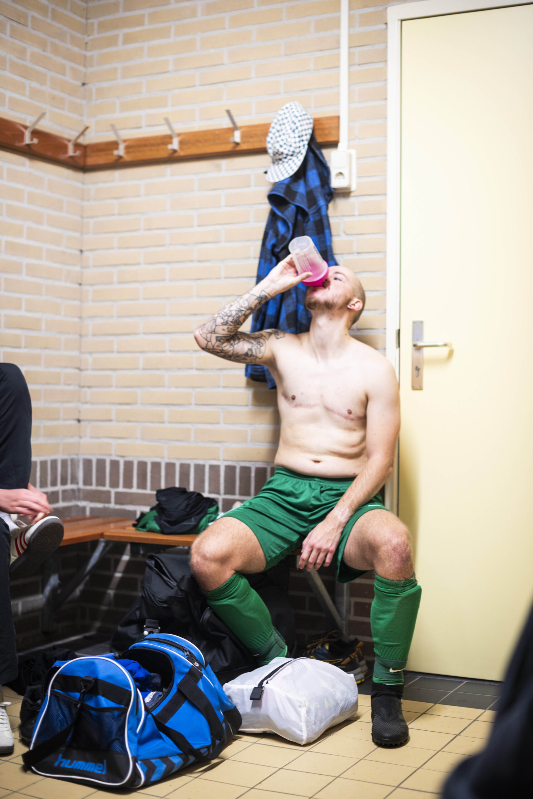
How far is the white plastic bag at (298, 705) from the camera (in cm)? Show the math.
Endpoints: (223, 690), (357, 690)
Real span ≈ 39.1 cm
Apparent span = 357 - 223 = 134 px
Focal length ≈ 690 px
Distance from the camera = focal length · real span / apparent span = 690 · 39.1 / 134 = 201.3 cm
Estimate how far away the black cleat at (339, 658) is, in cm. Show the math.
Endpoints: (308, 642), (367, 671)
Real span ≈ 23.9 cm
Apparent span = √((367 - 308)² + (671 - 642)²) = 66 px
Distance from the camera = focal length · real span / apparent span = 690 · 23.9 / 66 = 249.9 cm
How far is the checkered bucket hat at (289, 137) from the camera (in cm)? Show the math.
Endpoints: (297, 101), (274, 182)
Real span ≈ 33.7 cm
Apparent span = √((297 - 274)² + (182 - 101)²) = 84 px
Distance from the camera = focal length · real span / apparent span = 690 · 33.7 / 84 = 276.8 cm
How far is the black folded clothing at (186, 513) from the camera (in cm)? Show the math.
Endpoints: (156, 509), (218, 509)
Real span ≈ 24.3 cm
Apparent span = 218 - 156 = 62 px
Distance from the camera = focal length · real span / apparent span = 690 · 24.3 / 62 = 270.4 cm
